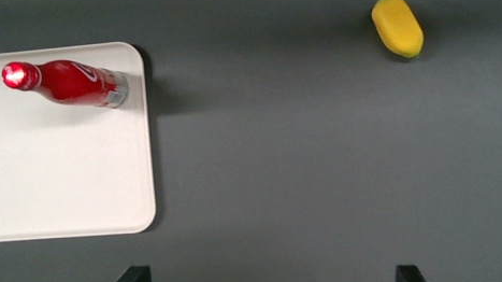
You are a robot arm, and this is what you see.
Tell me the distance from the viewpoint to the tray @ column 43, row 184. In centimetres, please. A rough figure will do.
59cm
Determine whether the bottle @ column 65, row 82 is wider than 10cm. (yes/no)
no
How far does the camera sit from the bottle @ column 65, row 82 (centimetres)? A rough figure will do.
45cm
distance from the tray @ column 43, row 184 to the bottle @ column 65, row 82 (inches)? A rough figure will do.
9in
